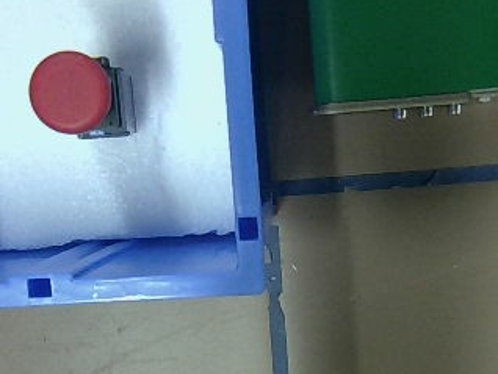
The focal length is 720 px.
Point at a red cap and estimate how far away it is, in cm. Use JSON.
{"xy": [72, 86], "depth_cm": 34.7}
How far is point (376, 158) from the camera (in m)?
0.44
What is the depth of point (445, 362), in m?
0.46
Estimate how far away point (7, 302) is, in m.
0.31
